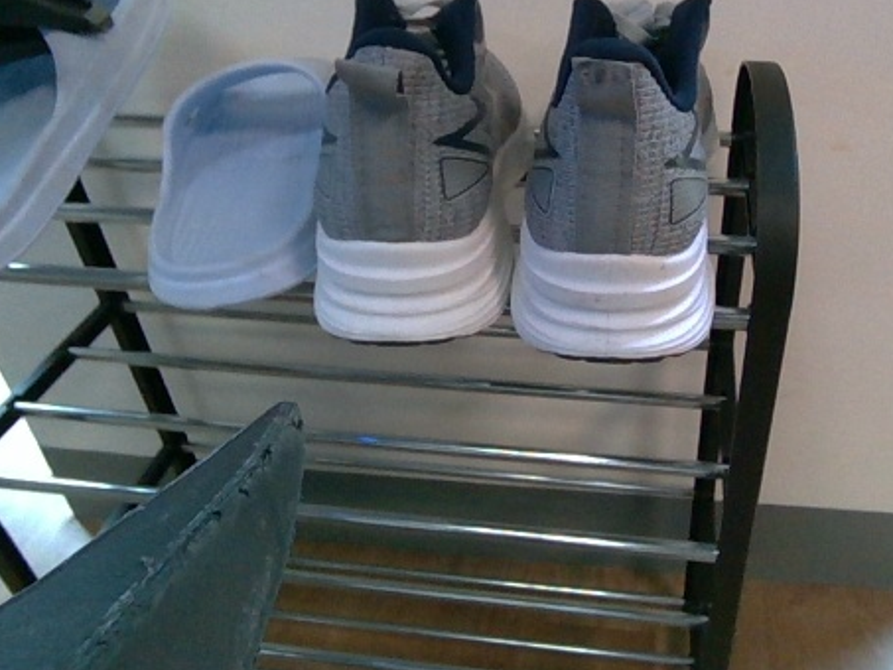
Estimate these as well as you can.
[request] how far between the grey knit sneaker at (612,284) and the shoe rack at (765,176)
Round it. Answer in a sentence.
[reply] In the real scene, the grey knit sneaker at (612,284) and the shoe rack at (765,176) are separated by 7 centimeters, point to point.
[request] So how far away from us is the shoe rack in this picture? Round it. Answer in a sentence.
[reply] The depth at the shoe rack is 30 centimeters.
[request] Roughly how long would you say the grey knit sneaker at (612,284) is? Round it. Answer in a sentence.
[reply] In the real world, the longest dimension of the grey knit sneaker at (612,284) is about 13 centimeters.
